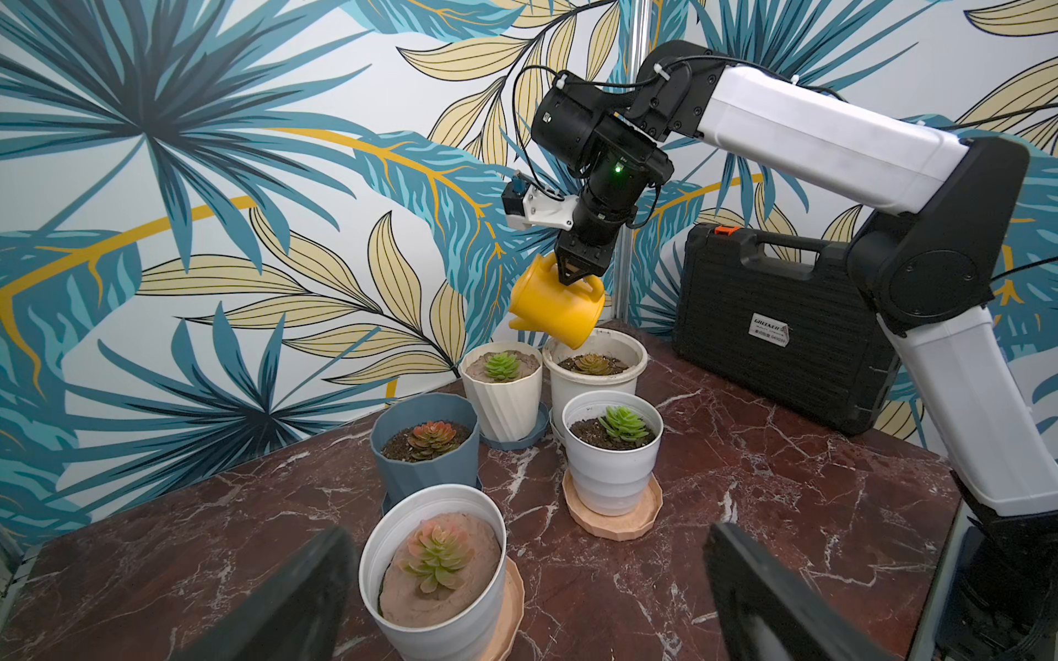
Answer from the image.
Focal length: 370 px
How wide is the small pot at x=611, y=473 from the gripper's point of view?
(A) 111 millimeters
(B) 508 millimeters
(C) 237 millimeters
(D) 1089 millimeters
(A)
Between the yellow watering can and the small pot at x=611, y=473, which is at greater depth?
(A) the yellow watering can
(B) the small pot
(A)
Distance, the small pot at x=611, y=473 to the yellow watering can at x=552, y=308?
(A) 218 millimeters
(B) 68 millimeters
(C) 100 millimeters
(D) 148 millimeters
(A)
